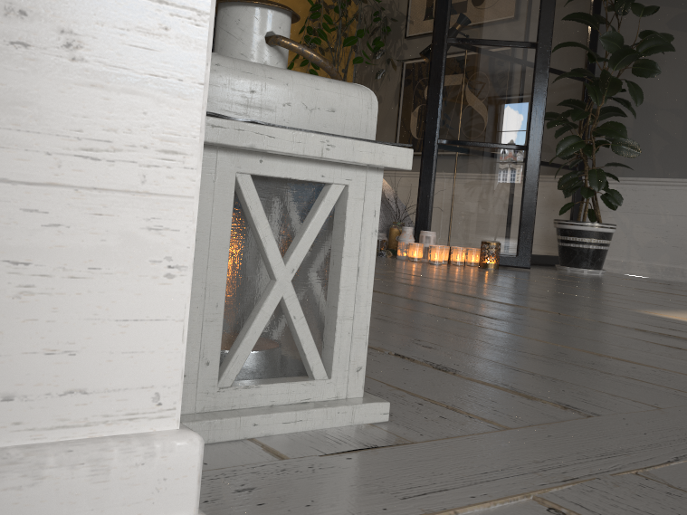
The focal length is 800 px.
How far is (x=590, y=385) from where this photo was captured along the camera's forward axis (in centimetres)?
128

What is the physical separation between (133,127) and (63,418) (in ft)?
0.65

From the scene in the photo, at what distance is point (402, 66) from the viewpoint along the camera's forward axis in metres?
6.67

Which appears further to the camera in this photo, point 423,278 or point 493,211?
point 493,211

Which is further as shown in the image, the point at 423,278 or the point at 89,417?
the point at 423,278

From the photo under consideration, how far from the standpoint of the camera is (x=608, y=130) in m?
4.16

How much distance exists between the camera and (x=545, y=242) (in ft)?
16.5

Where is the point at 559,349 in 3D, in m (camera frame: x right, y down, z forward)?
(0.44, 0.19, 1.63)

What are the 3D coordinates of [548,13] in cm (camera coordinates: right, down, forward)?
(110, -131, 421)

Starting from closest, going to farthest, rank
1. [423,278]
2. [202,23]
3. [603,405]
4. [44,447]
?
[44,447] < [202,23] < [603,405] < [423,278]

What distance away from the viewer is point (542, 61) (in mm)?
4226

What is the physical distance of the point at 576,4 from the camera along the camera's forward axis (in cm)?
497

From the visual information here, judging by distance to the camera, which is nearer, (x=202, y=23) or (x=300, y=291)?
(x=202, y=23)

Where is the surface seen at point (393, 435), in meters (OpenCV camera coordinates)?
(0.05, 0.20, 0.88)

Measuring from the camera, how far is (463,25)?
430 cm

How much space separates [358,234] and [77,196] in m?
0.44

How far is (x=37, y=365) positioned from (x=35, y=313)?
1.3 inches

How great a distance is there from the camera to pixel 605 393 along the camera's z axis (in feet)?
4.00

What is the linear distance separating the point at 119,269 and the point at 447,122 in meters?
3.93

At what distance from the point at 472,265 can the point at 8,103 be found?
3811 mm

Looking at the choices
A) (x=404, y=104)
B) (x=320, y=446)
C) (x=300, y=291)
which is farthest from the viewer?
(x=404, y=104)

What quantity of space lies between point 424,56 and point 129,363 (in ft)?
15.4

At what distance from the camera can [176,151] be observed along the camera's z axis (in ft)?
1.84
